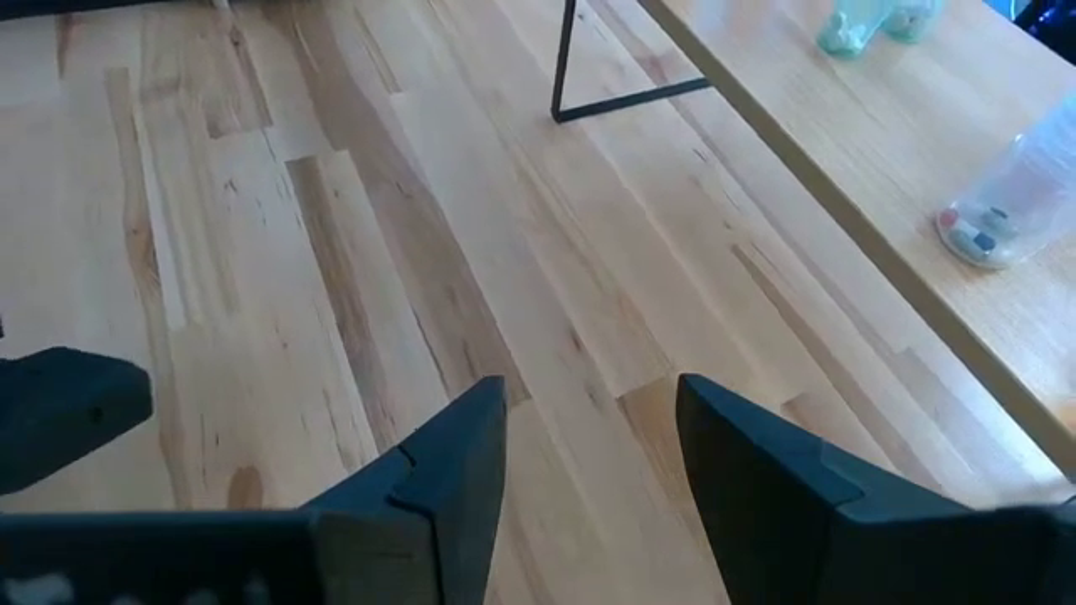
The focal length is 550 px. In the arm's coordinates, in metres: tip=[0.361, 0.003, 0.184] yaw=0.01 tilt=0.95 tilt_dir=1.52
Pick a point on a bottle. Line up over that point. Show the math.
Bottle: at (1011, 215)
Where the gripper would land: (539, 554)
Offset right in the picture ≈ 0.155 m
Offset up in the picture ≈ 0.085 m
Picture right, in the arm's axes = (cos(yaw), sin(yaw)) = (cos(0.01), sin(0.01)) = (1.000, 0.010)
Picture up, in the arm's axes = (-sin(yaw), cos(yaw)) = (-0.010, 1.000)
Move = offset right × picture right + offset up × picture up = 0.155 × (1.000, 0.010) + 0.085 × (-0.010, 1.000) = (0.154, 0.087) m
Goal = tip + move = (0.361, 0.003) + (0.154, 0.087) = (0.515, 0.090) m
Distance to move = √(0.154² + 0.087²) = 0.177 m
Already lined up (within 0.02 m)? 0.177 ≥ 0.02, so no
